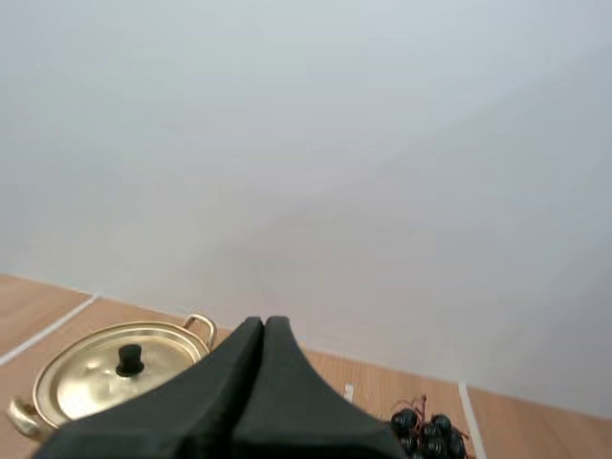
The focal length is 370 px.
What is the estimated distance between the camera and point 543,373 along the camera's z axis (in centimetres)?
51.4

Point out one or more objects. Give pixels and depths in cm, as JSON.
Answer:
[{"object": "grapes", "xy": [425, 430], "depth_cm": 37.6}]

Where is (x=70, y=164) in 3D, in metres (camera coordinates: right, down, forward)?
(-0.358, -0.103, 0.552)

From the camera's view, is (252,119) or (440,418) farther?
(252,119)

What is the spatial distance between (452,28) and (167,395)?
45.6cm

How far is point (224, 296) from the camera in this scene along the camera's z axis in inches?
22.83

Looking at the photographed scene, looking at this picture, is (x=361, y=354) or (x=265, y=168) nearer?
(x=265, y=168)

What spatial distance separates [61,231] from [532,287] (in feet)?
2.334

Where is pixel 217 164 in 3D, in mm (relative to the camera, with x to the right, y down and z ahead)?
(-124, -93, 504)

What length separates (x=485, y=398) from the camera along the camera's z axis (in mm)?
523

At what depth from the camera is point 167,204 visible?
1.780ft

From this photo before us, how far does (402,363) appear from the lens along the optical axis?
55.4cm

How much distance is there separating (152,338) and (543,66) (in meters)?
0.539

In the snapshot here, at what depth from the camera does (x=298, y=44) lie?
1.416ft

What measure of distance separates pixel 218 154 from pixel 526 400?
559 mm

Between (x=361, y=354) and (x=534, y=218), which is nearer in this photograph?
(x=534, y=218)

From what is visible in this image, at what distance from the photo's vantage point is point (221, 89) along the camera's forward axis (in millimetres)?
466

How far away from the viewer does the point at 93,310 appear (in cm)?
60.1
